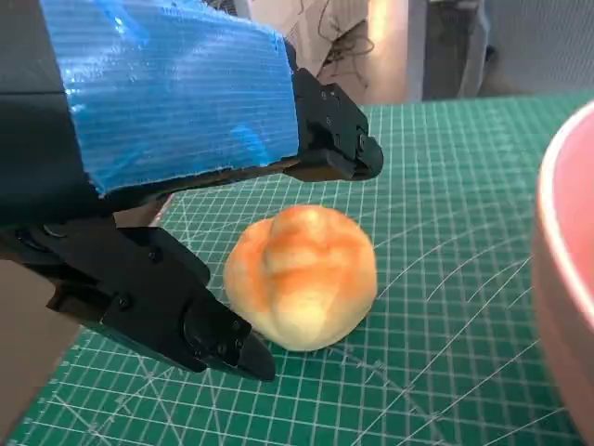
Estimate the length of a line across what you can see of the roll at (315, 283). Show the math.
Real size ≈ 7.6 cm
Opposite edges: (249, 226), (359, 322)
Apparent size = √((359 − 249)² + (322 − 226)²) = 146 px
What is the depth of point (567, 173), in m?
0.12
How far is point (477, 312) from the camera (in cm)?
18.2
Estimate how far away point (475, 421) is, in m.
0.15
